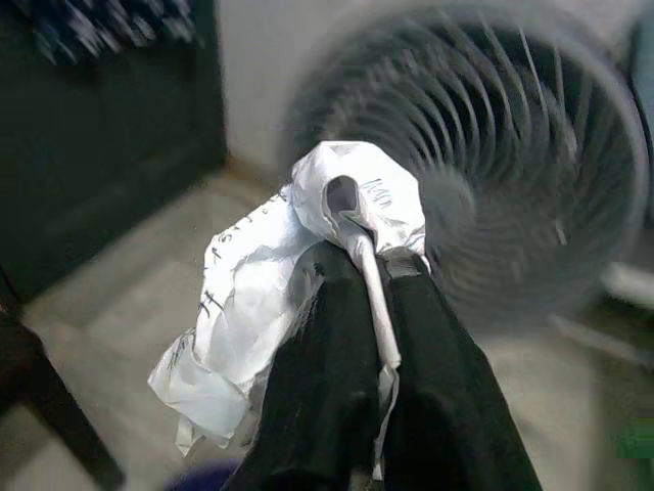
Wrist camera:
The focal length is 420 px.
Say whether pixel (x=639, y=214) is located less than 22 in from the camera that shot this. (Y/N) Y
What's the depth to pixel (x=460, y=164) in inches? 11.3 in
Say the depth of pixel (x=393, y=275). Measure in inches. 3.0 in
